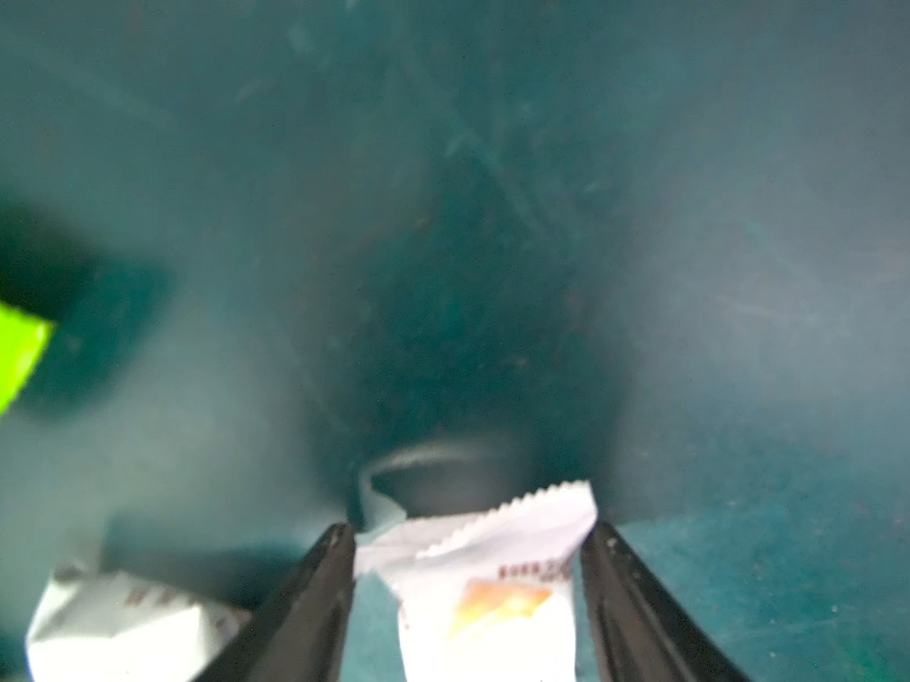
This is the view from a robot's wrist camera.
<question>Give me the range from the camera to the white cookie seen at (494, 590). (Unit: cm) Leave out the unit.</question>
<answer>8.6</answer>
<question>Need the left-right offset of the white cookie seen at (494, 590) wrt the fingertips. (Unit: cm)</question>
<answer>right: 0.8</answer>
